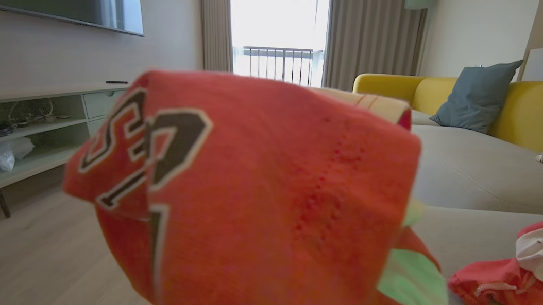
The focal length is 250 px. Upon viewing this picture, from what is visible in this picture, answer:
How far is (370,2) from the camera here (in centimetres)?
301.0

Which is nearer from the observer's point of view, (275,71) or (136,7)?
(136,7)

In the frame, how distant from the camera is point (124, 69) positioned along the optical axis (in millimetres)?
2059

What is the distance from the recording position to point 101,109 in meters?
1.50

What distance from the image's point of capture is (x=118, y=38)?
1.97 metres

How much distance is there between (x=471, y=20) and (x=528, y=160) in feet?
6.19

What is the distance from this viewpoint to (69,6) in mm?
1474

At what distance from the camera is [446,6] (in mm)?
2443

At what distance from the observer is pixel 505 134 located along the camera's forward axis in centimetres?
119.8

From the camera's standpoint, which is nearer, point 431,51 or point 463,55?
point 463,55

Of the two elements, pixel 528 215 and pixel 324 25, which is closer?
pixel 528 215

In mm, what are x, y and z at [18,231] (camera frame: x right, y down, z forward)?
(-982, 308, 1009)

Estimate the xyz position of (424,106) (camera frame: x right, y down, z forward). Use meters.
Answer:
(1.329, -0.404, 2.129)

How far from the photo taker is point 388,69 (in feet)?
10.47

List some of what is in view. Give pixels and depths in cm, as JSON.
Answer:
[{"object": "low TV stand", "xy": [27, 124], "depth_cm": 123.2}]

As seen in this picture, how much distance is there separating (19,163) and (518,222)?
1.79 m

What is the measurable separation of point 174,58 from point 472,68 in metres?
2.63

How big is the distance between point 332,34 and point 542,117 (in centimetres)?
259.0
